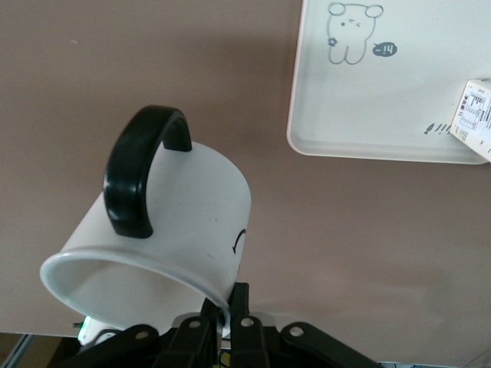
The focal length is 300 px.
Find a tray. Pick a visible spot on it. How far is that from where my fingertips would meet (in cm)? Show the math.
Where the fingertips would meet: pixel (229, 299), depth ~ 16.4 cm
Tray: pixel (384, 67), depth ~ 35.2 cm
Forward = object depth - fingertip depth = 35.2 - 16.4 = 18.8 cm
Right of the fingertips ~ 17.3 cm
Down from the fingertips ~ -20.6 cm
Straight-line distance = sqrt(forward**2 + right**2 + down**2) = sqrt(18.8**2 + 17.3**2 + (-20.6)**2) = 32.8 cm
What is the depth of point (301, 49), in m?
0.343
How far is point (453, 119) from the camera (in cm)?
38.4
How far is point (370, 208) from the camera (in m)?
0.479
